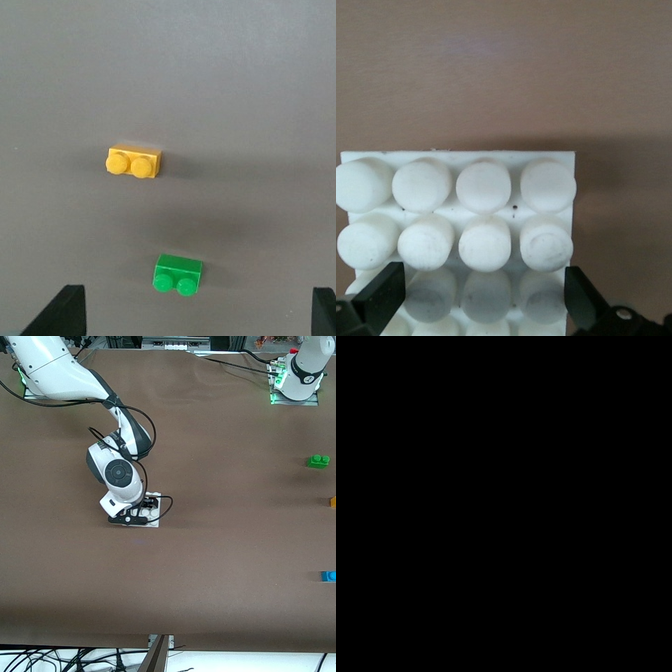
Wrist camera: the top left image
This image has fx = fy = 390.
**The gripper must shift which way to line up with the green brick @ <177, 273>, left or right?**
Left.

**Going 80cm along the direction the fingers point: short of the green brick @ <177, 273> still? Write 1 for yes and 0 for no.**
0

